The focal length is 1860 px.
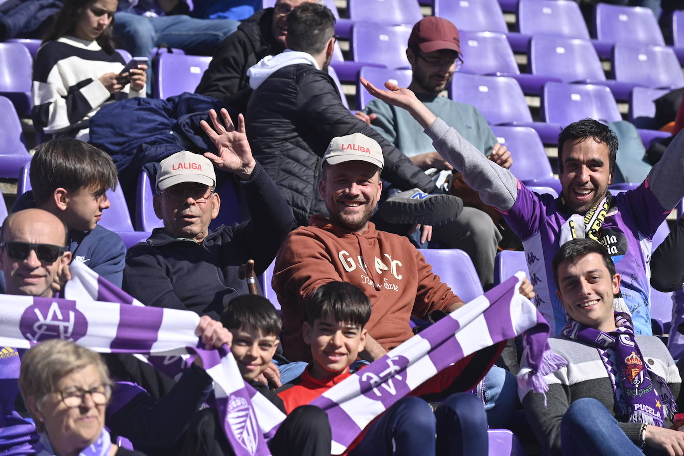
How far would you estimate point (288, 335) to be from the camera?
594 cm

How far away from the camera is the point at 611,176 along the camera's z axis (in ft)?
22.8

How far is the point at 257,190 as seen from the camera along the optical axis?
619 cm

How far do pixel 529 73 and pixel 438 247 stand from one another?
542 centimetres

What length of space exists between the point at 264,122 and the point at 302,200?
482 mm

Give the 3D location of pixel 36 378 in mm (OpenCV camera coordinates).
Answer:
(-673, 331, 4086)

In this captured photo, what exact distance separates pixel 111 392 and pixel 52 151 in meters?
1.63

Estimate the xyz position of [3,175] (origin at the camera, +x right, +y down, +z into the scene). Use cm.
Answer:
(-151, -23, 830)

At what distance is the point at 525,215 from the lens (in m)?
6.66

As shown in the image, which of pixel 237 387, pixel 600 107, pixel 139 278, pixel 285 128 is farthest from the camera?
pixel 600 107

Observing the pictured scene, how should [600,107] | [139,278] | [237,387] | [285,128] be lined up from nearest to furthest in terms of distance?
1. [237,387]
2. [139,278]
3. [285,128]
4. [600,107]

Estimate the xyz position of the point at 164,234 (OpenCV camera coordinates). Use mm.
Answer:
(-587, 21, 6145)

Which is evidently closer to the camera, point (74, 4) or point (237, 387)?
point (237, 387)

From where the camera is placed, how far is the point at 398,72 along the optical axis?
444 inches

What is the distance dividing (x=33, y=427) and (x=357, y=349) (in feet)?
3.27

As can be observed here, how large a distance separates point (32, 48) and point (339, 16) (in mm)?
4248

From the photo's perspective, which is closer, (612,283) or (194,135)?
(612,283)

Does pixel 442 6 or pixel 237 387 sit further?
pixel 442 6

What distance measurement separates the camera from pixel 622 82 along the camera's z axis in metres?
13.6

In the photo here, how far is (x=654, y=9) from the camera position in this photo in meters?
16.6

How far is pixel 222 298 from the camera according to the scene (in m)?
5.91

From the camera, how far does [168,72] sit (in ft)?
33.8

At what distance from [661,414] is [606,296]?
1.49 feet
